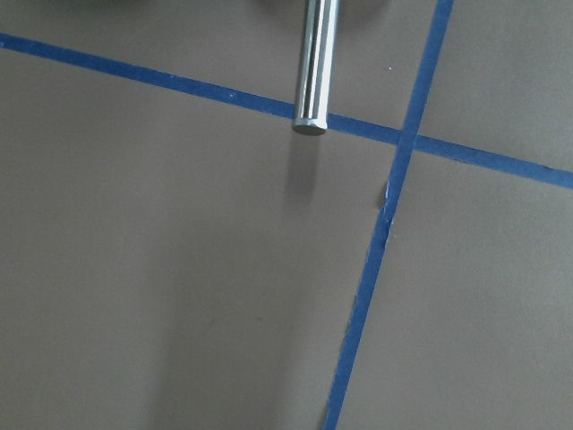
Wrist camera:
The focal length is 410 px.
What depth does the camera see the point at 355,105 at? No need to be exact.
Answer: About 11 inches.
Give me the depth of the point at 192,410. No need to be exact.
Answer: About 11 inches.
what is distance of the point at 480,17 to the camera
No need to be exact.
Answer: About 10 inches.
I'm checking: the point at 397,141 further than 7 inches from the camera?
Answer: Yes.
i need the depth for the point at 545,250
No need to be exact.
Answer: About 10 inches.
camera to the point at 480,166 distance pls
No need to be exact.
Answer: About 10 inches.
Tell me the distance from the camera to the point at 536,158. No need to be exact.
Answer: About 10 inches.
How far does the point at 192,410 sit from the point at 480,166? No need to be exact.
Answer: About 10 inches.
